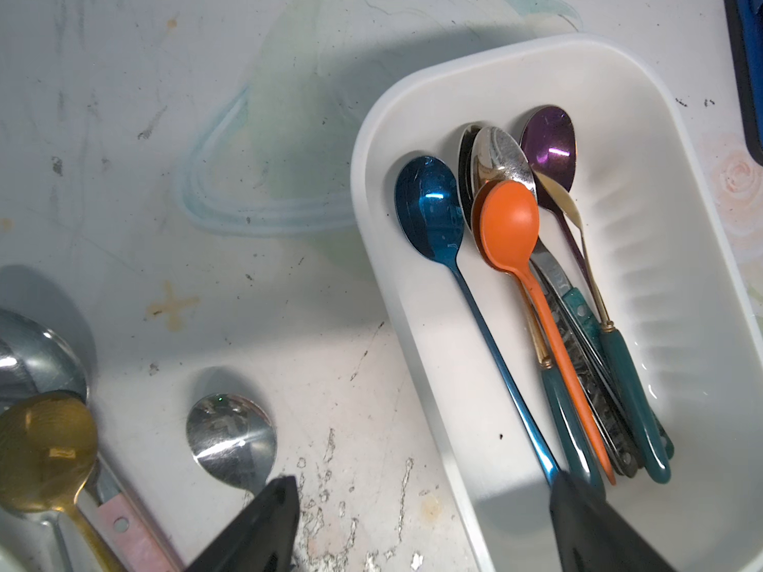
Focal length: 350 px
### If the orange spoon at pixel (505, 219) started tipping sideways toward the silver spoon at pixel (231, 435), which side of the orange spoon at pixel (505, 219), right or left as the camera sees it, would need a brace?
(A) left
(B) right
A

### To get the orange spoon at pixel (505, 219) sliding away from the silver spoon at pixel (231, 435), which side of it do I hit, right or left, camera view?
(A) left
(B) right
A

